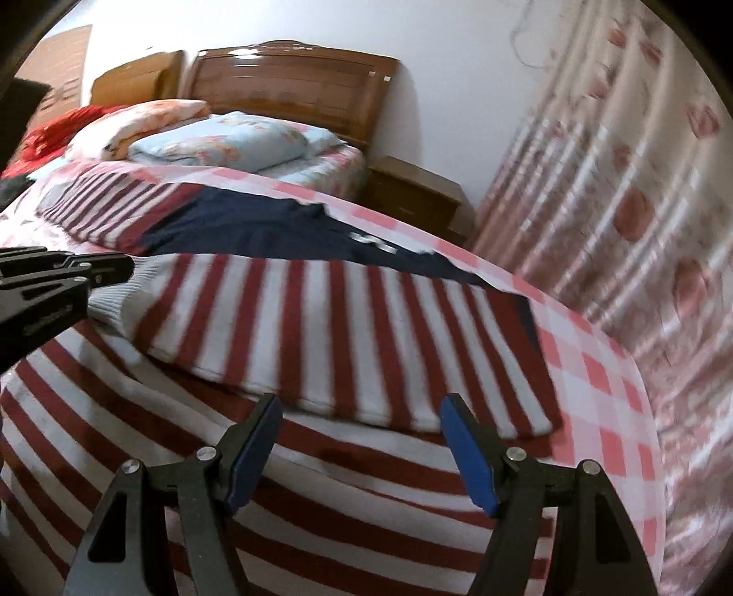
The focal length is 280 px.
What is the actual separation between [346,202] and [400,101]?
1416mm

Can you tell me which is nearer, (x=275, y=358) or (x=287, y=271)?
(x=275, y=358)

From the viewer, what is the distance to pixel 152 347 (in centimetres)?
13.8

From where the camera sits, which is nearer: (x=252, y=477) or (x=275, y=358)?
(x=252, y=477)

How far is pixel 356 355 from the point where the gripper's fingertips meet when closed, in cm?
5.0

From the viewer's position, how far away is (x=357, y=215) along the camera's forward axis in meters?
0.34

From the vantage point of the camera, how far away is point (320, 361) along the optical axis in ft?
0.55

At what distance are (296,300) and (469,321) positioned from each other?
0.14 m

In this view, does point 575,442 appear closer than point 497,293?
Yes

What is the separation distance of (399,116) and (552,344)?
1577 millimetres

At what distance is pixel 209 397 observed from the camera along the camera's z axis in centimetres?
13.5

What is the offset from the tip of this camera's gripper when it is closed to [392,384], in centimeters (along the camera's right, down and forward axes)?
(1.8, 0.4, 4.0)

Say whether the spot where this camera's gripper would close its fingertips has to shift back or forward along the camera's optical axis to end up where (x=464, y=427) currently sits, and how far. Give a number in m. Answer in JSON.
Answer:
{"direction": "back", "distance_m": 0.042}

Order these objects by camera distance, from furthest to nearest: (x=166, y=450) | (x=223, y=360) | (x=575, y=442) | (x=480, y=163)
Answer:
1. (x=480, y=163)
2. (x=575, y=442)
3. (x=223, y=360)
4. (x=166, y=450)

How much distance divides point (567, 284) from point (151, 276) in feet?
2.43

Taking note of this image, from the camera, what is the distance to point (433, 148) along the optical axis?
137.6cm

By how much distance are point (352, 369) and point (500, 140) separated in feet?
5.40

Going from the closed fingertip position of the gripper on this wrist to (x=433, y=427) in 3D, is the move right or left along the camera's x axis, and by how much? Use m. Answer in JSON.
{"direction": "right", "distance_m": 0.042}

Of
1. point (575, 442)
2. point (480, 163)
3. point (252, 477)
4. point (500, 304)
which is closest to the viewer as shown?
point (252, 477)

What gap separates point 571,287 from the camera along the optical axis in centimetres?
52.3

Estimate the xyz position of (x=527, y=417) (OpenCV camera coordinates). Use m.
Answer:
(0.125, 0.074, 0.175)

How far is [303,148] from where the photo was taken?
100.3cm

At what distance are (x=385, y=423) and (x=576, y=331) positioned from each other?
0.33 meters

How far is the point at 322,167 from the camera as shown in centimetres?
102.2

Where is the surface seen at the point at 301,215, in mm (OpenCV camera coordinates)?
(-65, -112, 286)

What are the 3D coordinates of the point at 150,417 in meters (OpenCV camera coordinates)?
(-0.111, 0.052, 0.112)

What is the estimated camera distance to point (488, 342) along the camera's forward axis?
0.718ft
